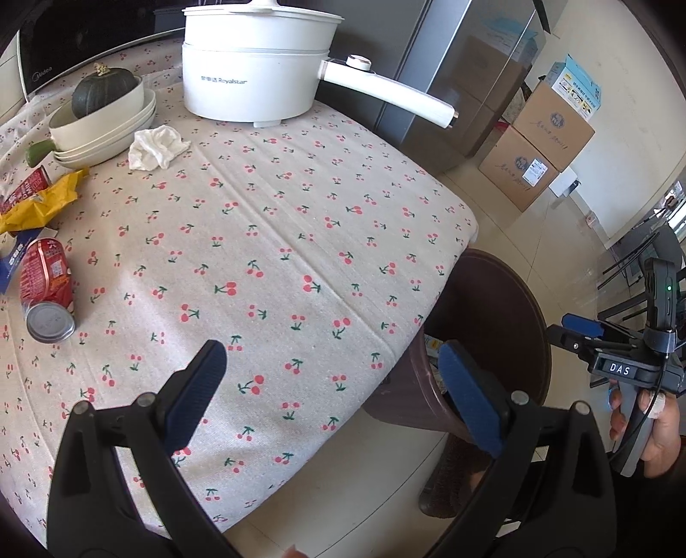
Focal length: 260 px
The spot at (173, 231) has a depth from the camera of 203mm.
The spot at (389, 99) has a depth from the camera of 311mm.
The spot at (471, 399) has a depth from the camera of 74mm.
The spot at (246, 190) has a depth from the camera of 250mm.
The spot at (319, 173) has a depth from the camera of 291mm.
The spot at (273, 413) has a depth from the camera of 149mm.
